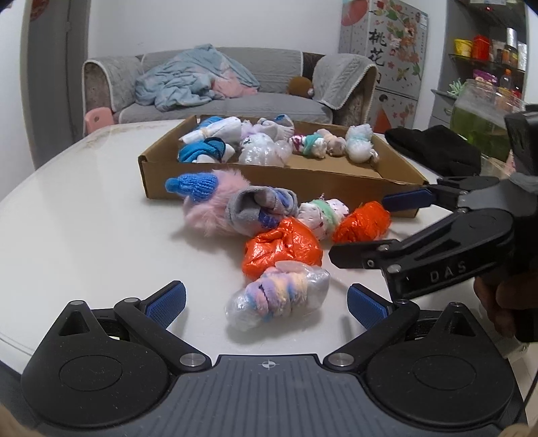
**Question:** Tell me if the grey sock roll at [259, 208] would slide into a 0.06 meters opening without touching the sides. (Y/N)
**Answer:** Y.

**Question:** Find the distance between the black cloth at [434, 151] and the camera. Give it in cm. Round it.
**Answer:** Around 42 centimeters.

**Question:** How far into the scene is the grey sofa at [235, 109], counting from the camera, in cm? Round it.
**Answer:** About 120 centimeters from the camera.

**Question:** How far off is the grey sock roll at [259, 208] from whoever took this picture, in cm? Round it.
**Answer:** Estimated at 18 centimeters.

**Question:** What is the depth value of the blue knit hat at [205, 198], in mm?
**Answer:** It's roughly 194 millimeters from the lens.

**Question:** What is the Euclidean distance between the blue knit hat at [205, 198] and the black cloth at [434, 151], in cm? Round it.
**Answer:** 48 centimeters or so.

